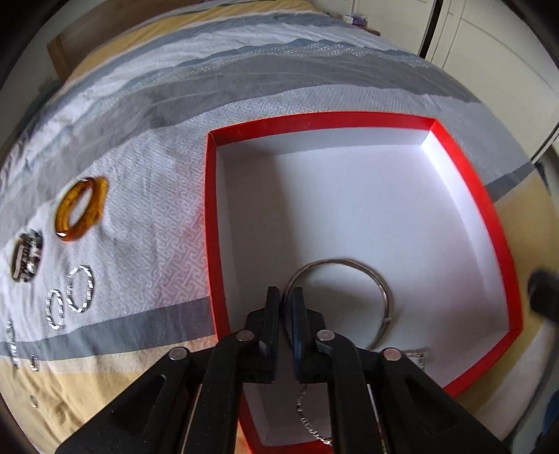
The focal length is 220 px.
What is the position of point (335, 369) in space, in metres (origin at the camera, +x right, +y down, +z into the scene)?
(0.017, 0.043, 0.059)

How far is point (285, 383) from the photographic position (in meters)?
0.10

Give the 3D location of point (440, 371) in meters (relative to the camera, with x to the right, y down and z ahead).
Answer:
(0.111, 0.095, 0.101)

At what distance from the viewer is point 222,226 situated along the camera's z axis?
0.13 metres

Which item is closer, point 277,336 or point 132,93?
point 277,336

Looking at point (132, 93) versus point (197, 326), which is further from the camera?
point (132, 93)

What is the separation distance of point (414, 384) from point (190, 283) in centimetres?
12.8

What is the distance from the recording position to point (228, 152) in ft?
0.48

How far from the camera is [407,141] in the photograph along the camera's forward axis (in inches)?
6.59

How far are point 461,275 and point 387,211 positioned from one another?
83 mm

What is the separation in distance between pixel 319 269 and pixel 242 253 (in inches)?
1.96

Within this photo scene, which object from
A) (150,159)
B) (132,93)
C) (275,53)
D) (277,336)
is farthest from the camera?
(275,53)

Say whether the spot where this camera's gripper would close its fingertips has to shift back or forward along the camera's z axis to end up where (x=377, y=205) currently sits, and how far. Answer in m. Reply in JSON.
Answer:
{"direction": "forward", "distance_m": 0.020}

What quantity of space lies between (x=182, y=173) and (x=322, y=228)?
0.12 meters

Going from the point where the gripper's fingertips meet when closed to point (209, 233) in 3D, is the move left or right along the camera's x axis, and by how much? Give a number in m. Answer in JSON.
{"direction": "left", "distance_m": 0.039}

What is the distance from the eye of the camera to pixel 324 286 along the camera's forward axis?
12.8 centimetres

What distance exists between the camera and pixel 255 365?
67 mm

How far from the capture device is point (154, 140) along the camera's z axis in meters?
0.17

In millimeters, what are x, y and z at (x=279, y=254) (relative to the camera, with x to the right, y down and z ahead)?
(-3, 11, 136)

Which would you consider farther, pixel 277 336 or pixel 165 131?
pixel 165 131

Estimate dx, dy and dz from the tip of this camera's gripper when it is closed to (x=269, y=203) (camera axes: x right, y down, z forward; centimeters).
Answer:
(-1.0, -5.9, 1.9)

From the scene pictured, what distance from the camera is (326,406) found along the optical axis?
3.89 inches

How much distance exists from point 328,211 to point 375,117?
8.8 centimetres

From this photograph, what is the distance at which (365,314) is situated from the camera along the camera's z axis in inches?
4.76

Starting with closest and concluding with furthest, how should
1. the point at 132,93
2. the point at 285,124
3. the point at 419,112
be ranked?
1. the point at 285,124
2. the point at 419,112
3. the point at 132,93

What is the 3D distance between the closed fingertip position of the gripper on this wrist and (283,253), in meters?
0.03

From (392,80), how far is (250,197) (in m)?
0.31
